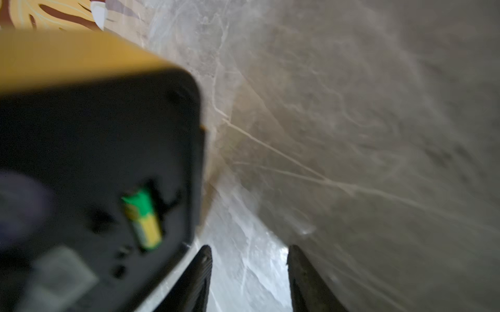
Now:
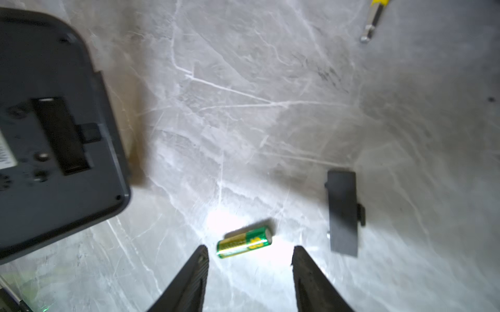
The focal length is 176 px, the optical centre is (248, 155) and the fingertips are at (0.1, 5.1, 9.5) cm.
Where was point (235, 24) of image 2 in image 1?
[283, 60]
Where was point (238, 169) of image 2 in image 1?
[269, 255]
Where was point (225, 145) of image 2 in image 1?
[255, 217]
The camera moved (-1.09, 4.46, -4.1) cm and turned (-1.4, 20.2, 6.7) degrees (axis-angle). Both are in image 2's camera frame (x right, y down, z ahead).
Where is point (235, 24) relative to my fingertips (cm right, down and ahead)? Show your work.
Match in image 1: (283, 60)
Lens distortion: small, but non-square pixels can throw off triangulation
Estimated depth ≈ 14.2 cm
Right of the camera ≈ -1.1 cm
Down from the camera ≈ -9.9 cm
From the fingertips = (right, down, depth) - fingertips = (-1.1, -9.9, 14.2) - (0.1, 5.1, 9.5) = (-1.2, -15.0, 4.7) cm
Would closing now pinch that exact spot? no
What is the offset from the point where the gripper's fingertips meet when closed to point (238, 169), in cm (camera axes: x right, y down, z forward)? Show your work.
Match in image 1: (269, 255)
Lens distortion: small
Without the rotation = (269, 255) rotated by (1.4, -20.2, -6.7) degrees = (218, 251)
Parallax in y = 251 - 169 = 82 px
Pixels from centre = 251 - 155 = 96 px
Depth = (focal length · move down - pixels from centre · move ahead) / parallax = (176 · 4.46 - 96 · (-4.1)) / 82 = (784.96 - (-393.6)) / 82 = 1178.56 / 82 = 14.4 cm
Right of the camera = (x - centre x) · depth / focal length = (238 - 248) · 14.4 / 176 = -0.8 cm
Down from the camera = (y - centre y) · depth / focal length = (169 - 155) · 14.4 / 176 = 1.1 cm
From the fingertips = (right, down, depth) - fingertips = (-0.8, 1.1, 14.4) - (0.1, 5.1, 9.5) = (-0.9, -4.0, 4.9) cm
Would closing now pinch that exact spot? no
